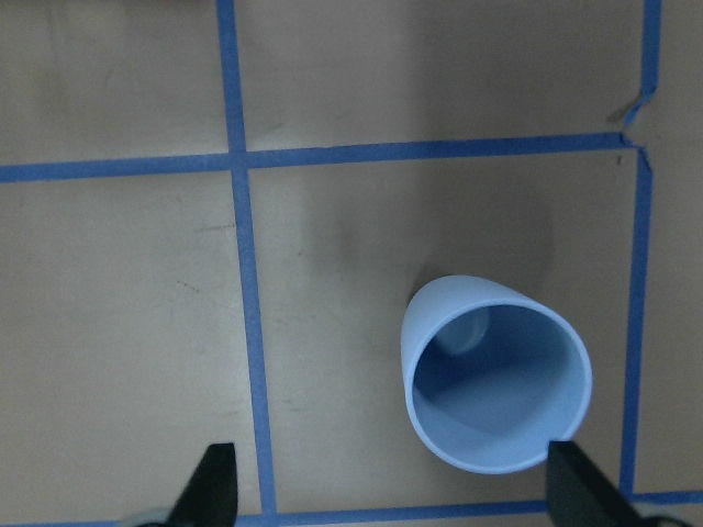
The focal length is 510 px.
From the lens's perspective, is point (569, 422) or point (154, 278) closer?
point (569, 422)

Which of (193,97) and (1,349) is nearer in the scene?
(193,97)

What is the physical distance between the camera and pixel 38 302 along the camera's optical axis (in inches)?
12.31

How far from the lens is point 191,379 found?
12.78 inches

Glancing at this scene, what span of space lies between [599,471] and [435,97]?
8.75 inches

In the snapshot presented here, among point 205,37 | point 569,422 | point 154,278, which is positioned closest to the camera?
point 569,422

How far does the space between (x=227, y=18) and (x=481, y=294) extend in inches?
8.06

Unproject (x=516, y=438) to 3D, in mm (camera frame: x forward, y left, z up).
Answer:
(242, -77, -84)

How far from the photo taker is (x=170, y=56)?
0.938ft

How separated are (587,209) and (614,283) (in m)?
0.05

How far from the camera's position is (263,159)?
0.30 metres

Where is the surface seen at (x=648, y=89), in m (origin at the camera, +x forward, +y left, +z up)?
(0.292, -0.168, 0.100)

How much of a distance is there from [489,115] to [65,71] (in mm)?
243

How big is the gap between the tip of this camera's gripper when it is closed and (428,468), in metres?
0.20

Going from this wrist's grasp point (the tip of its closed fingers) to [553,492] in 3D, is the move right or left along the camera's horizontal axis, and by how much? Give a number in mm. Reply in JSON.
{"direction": "right", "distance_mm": 43}

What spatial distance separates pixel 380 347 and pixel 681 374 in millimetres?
195

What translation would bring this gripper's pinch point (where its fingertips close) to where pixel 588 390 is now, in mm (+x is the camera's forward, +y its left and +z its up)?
(58, -88, 4)

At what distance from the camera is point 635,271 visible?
1.026 feet

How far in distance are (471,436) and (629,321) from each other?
14.3cm

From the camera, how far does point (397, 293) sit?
0.32 metres

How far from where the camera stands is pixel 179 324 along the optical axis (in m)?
0.32

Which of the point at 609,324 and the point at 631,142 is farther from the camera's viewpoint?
the point at 609,324

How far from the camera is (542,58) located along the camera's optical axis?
0.29m

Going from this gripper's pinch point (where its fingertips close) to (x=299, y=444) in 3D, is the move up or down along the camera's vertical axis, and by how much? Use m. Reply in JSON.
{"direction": "down", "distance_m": 0.061}

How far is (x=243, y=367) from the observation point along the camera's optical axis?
12.73 inches

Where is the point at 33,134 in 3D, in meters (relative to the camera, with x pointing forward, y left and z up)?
(0.293, 0.187, 0.074)

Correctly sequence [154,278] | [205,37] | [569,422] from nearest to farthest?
[569,422] → [205,37] → [154,278]
